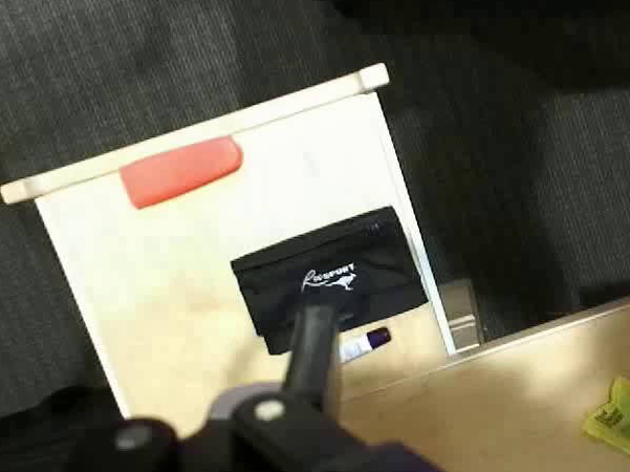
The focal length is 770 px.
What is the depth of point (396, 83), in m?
1.445
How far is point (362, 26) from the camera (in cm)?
142.1
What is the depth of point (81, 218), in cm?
76.3
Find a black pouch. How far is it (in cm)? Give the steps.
Location: (341, 267)
Endpoints: (248, 309), (410, 253)
Span in pixels = sqrt((410 - 248)**2 + (309 - 253)**2) = 171 px
Physical span ~ 17.0 cm
Distance = focal length * physical span / span in pixels = 770 * 17.0 / 171 = 76.5 cm
